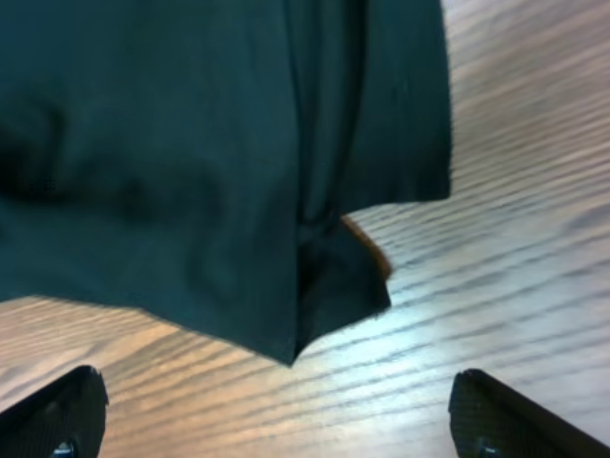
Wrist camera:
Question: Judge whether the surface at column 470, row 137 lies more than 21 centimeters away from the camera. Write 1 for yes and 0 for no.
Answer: 0

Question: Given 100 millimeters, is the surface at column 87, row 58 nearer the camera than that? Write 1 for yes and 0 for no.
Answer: 0

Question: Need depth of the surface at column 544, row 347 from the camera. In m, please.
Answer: 0.183 meters

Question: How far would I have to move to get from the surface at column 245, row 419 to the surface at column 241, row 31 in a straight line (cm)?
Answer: 18.6 centimeters

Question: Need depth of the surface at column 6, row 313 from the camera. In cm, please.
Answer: 24.0 centimeters

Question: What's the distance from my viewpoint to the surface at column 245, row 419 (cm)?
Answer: 23.3 centimeters

